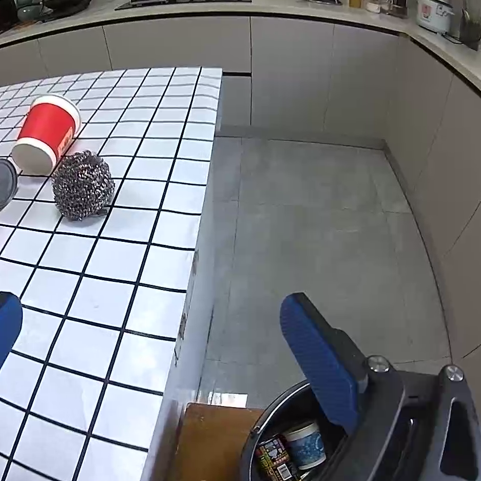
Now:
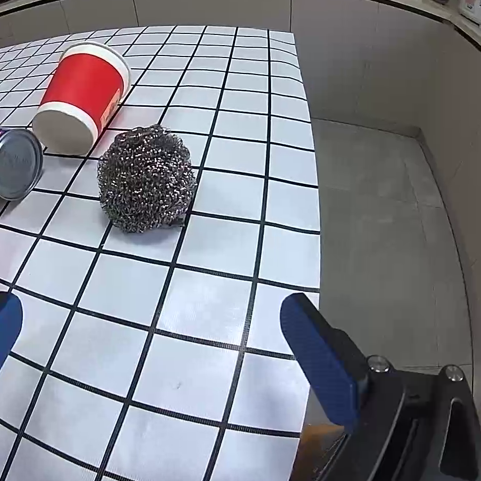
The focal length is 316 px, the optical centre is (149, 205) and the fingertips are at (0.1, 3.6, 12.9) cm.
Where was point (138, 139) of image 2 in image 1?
[74, 159]
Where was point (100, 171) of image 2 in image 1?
[53, 182]
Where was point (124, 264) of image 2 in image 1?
[67, 239]
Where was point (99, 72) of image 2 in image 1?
[57, 116]
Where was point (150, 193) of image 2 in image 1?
[81, 192]
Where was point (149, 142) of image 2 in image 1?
[80, 161]
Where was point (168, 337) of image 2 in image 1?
[92, 278]
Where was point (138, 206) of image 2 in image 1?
[75, 200]
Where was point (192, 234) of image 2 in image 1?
[112, 219]
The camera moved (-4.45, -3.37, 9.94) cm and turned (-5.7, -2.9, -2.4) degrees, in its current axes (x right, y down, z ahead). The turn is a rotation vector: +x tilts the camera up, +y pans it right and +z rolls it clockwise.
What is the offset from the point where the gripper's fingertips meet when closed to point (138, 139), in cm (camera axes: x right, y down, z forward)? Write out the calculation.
Same point in image 1: (74, 159)
Lens distortion: too large to triangulate
Estimated depth ≈ 17.5 cm
Right of the camera = (x - centre x) × depth / focal length = (138 - 149) × 17.5 / 316 = -0.6 cm
Down from the camera = (y - centre y) × depth / focal length = (139 - 205) × 17.5 / 316 = -3.7 cm
From the fingertips = (right, down, depth) - fingertips = (-0.6, -3.7, 17.5) - (0.1, 3.6, 12.9) = (-0.7, -7.3, 4.6) cm
Would closing now pinch that exact spot? no
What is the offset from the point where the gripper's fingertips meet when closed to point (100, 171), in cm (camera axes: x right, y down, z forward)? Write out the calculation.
Same point in image 1: (53, 182)
Lens distortion: too large to triangulate
Estimated depth ≈ 18.6 cm
Right of the camera = (x - centre x) × depth / focal length = (100 - 149) × 18.6 / 316 = -2.9 cm
Down from the camera = (y - centre y) × depth / focal length = (171 - 205) × 18.6 / 316 = -2.0 cm
From the fingertips = (right, down, depth) - fingertips = (-2.9, -2.0, 18.6) - (0.1, 3.6, 12.9) = (-3.0, -5.6, 5.7) cm
Would closing now pinch that exact spot? no
